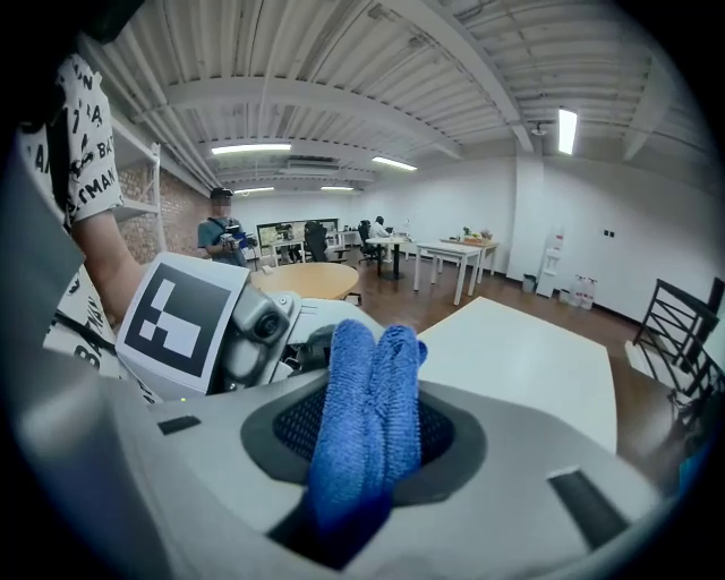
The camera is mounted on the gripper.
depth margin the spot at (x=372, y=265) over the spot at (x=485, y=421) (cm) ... 434
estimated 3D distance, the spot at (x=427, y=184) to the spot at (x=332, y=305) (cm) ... 520
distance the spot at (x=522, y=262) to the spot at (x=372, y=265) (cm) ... 344
